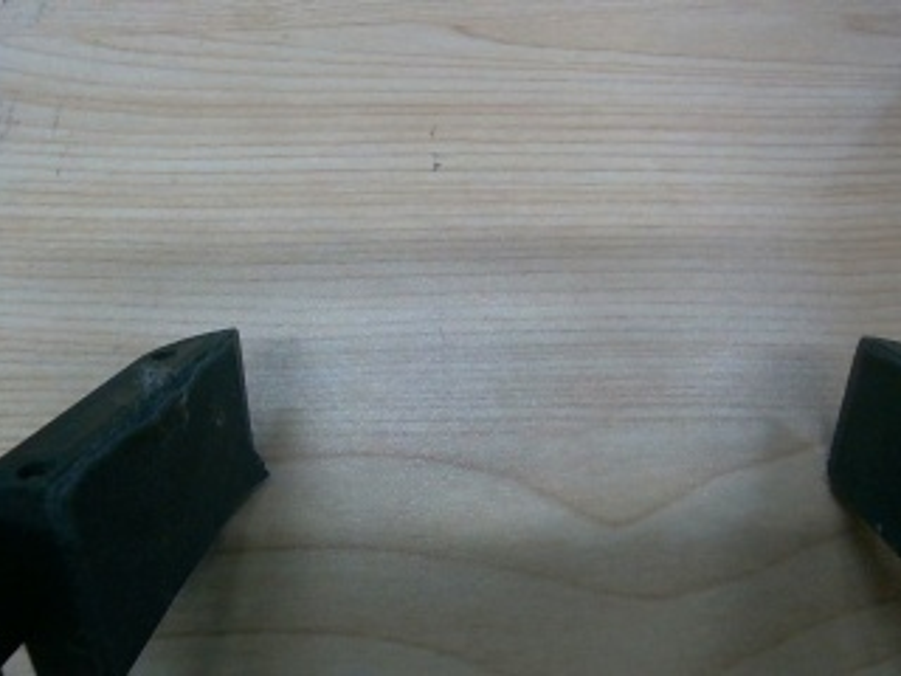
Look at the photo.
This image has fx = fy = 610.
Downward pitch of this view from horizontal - 66°
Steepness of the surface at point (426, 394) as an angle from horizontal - 0°
